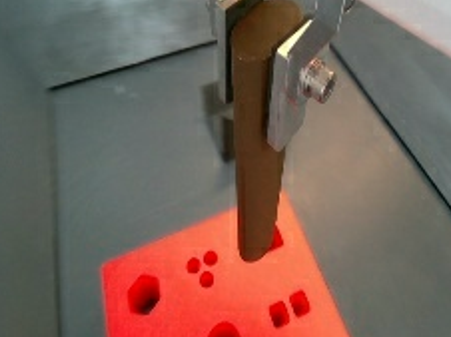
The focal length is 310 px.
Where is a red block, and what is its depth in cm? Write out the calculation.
Pixel: (196, 334)
Opposite edges: (109, 331), (335, 308)
Size in the image = sqrt((335 - 109)^2 + (331 - 308)^2) = 227 px
Real size ≈ 23.7 cm
Depth = focal length * real size / size in the image = 310 * 23.7 / 227 = 32.4 cm
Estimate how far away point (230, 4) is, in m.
0.124
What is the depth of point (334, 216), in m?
0.450
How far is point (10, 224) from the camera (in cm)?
37.6
